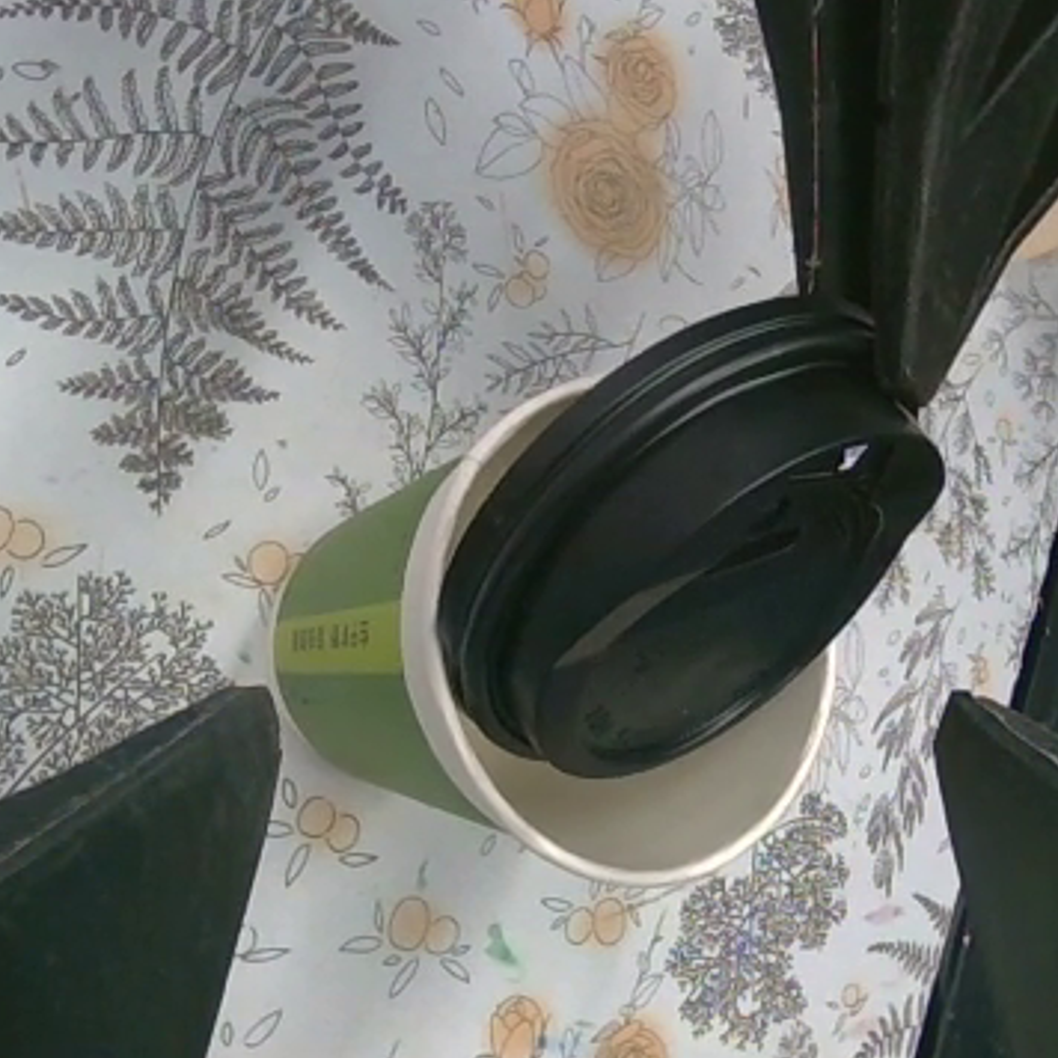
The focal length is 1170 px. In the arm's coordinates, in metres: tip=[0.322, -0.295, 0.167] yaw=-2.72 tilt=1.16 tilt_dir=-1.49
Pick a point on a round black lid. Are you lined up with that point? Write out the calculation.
Round black lid: at (711, 509)
Spot straight below the gripper: (522, 724)
Error right in the image ≈ 0.009 m
Error up in the image ≈ 0.027 m
Image right, in the arm's axes = (cos(yaw), sin(yaw)) = (cos(-2.72), sin(-2.72)) = (-0.912, -0.409)
Image up, in the arm's axes = (-sin(yaw), cos(yaw)) = (0.409, -0.912)
Move = error right × image right + error up × image up = 0.009 × (-0.912, -0.409) + 0.027 × (0.409, -0.912) = (0.003, -0.028) m
Target = tip + move = (0.322, -0.295) + (0.003, -0.028) = (0.325, -0.323) m
Length of the move = √(0.003² + (-0.028)²) = 0.028 m
Lined up (within 0.02 m)? 0.028 ≥ 0.02, so no
